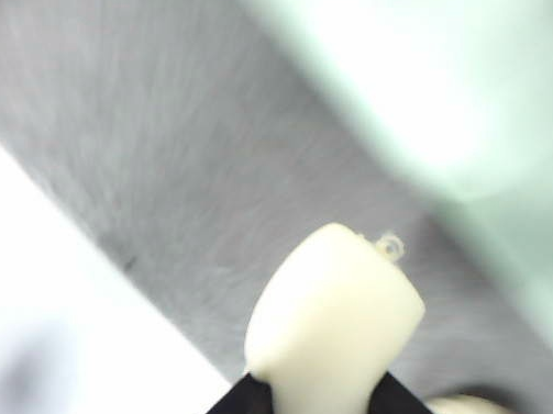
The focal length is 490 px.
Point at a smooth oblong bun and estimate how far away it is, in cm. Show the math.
Location: (339, 309)
Edge pixels: (251, 320), (379, 379)
Size in the image = √((379 - 251)² + (379 - 320)²) = 141 px
Real size ≈ 3.1 cm
Depth = focal length × real size / size in the image = 490 × 3.1 / 141 = 10.8 cm
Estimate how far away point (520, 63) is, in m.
0.17
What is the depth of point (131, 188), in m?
0.25
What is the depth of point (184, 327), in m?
0.26
